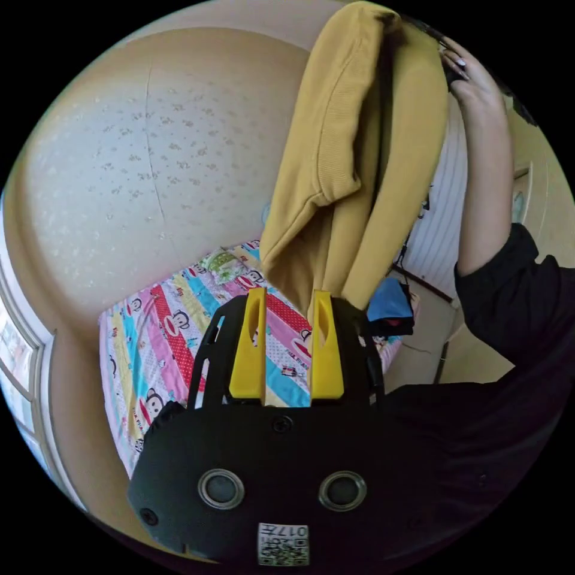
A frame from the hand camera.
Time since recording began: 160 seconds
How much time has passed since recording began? 160 seconds
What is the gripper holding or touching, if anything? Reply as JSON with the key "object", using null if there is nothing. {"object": "mustard-yellow garment"}
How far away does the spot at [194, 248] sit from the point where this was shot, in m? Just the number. 1.61
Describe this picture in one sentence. A fisheye view of a bedroom shows a mustard-yellow garment held up by a hand at the yellow jaws of a gripper, with a colorful striped bed behind it.
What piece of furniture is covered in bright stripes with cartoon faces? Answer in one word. Bed
